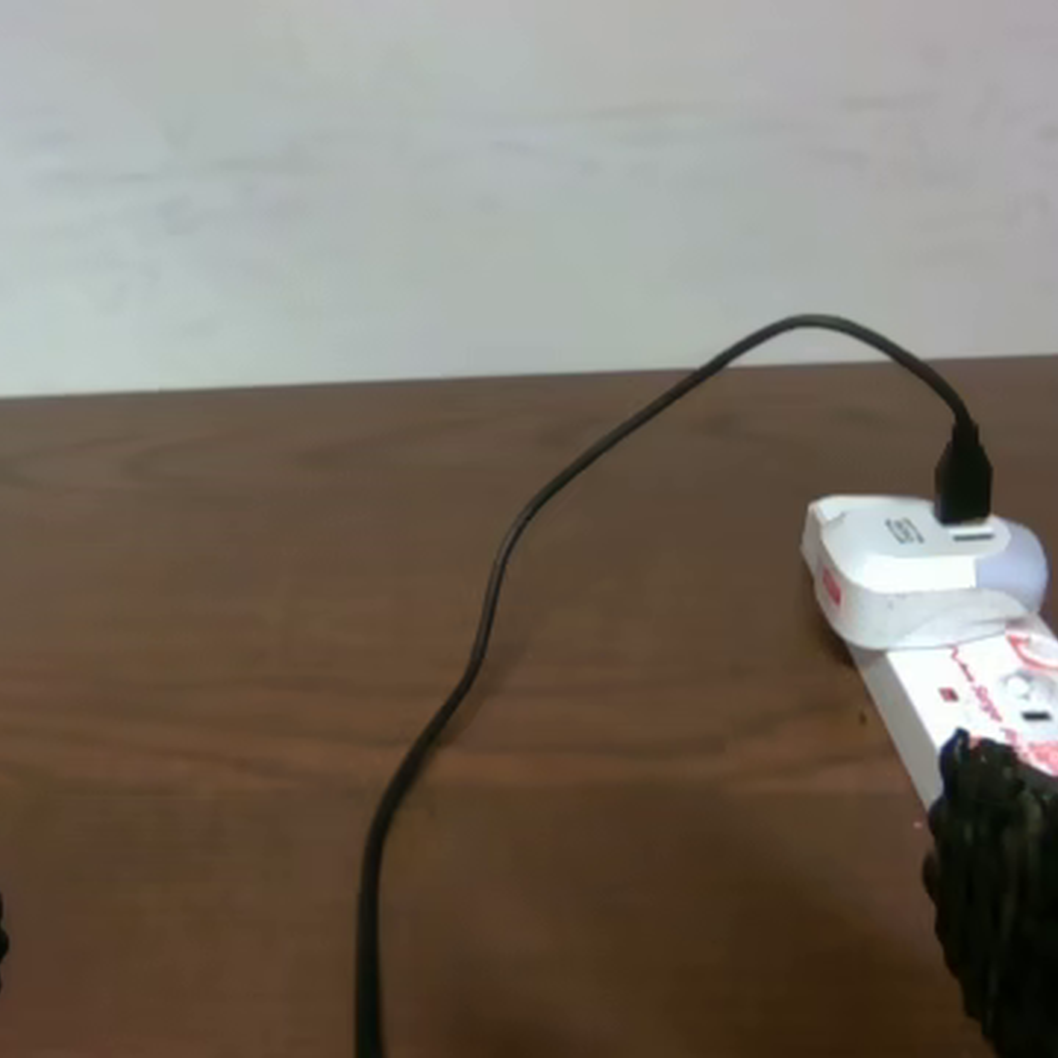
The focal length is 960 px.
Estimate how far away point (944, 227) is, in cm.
55.4
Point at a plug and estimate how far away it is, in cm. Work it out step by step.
Pixel: (921, 553)
Edge pixels: (925, 501), (925, 645)
Size in pixels = 645 - 501 = 144 px
Actual size ~ 5.2 cm
Depth = focal length * actual size / size in pixels = 960 * 5.2 / 144 = 34.7 cm
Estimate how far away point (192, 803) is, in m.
0.32
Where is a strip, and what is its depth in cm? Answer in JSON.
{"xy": [1030, 706], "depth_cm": 29.7}
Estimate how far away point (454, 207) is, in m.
0.57
